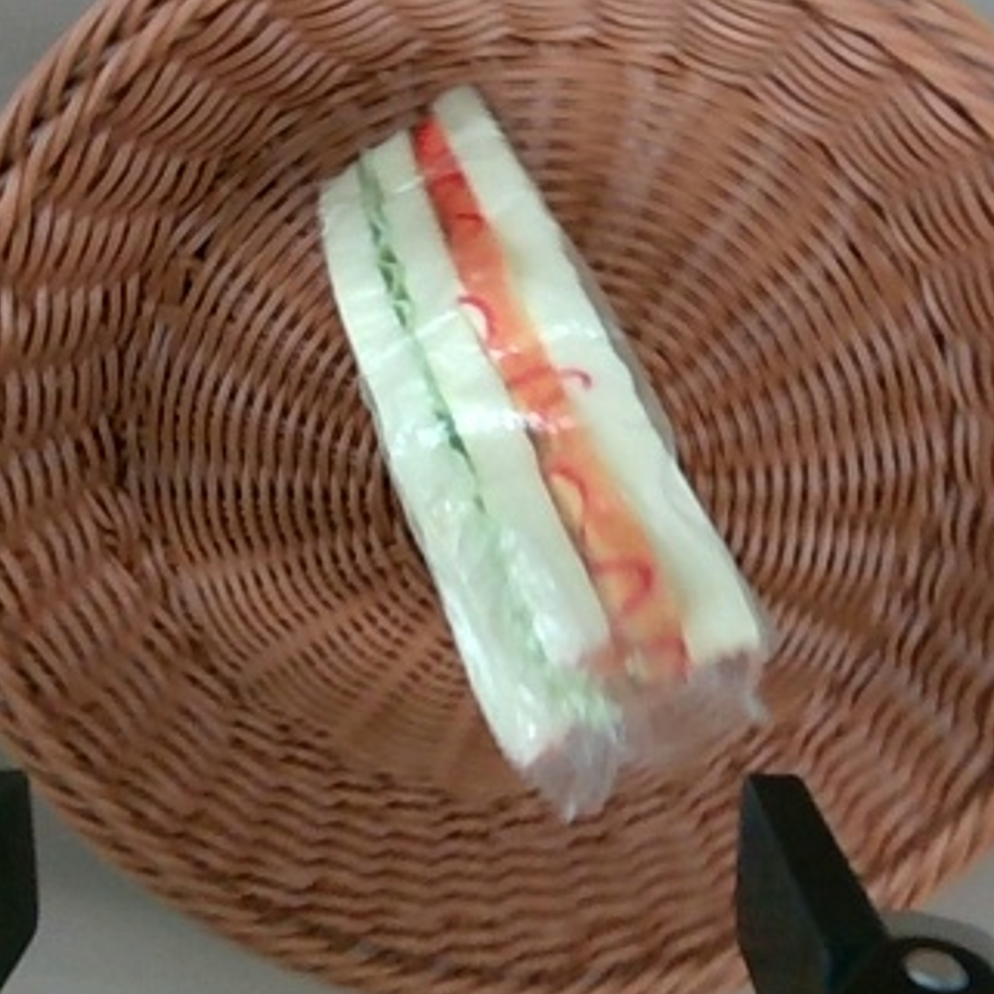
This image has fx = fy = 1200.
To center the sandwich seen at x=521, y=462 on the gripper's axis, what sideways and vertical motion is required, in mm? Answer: Shift 19 mm to the right and 31 mm up.
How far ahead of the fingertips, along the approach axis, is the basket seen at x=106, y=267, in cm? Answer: 14.3 cm along the approach axis.
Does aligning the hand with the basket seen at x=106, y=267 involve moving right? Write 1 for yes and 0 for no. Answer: 0
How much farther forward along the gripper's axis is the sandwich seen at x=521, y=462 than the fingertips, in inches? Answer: I'd say 2.7 in.
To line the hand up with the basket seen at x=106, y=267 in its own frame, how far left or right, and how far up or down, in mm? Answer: To line the gripper up with the basket seen at x=106, y=267 in its own frame, it should move 80 mm to the left and 64 mm up.
